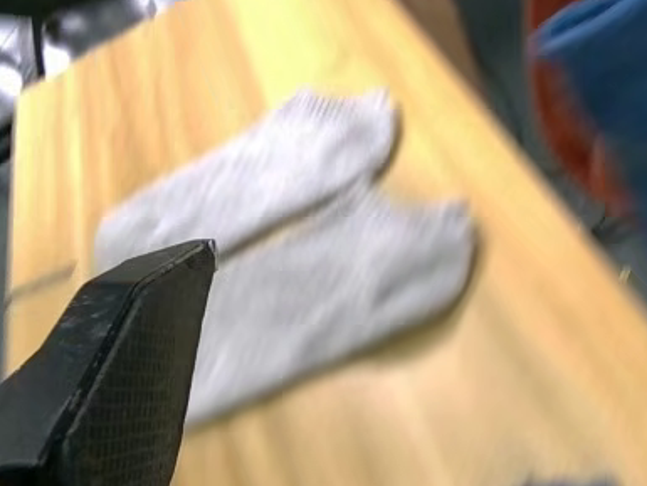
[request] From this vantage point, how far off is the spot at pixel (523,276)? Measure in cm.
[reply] The depth of the spot at pixel (523,276) is 28.1cm.
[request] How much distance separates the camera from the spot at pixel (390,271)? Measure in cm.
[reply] The spot at pixel (390,271) lies at roughly 30.2cm from the camera.
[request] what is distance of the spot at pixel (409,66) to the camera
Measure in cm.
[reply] In this image, the depth of the spot at pixel (409,66) is roughly 38.3cm.
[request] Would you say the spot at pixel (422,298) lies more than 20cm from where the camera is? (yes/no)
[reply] Yes.
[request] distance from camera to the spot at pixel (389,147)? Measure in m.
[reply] The spot at pixel (389,147) has a depth from the camera of 0.346m.
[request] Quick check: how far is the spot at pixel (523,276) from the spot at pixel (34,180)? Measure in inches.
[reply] Going straight from the spot at pixel (523,276) to the spot at pixel (34,180) covers 14.0in.
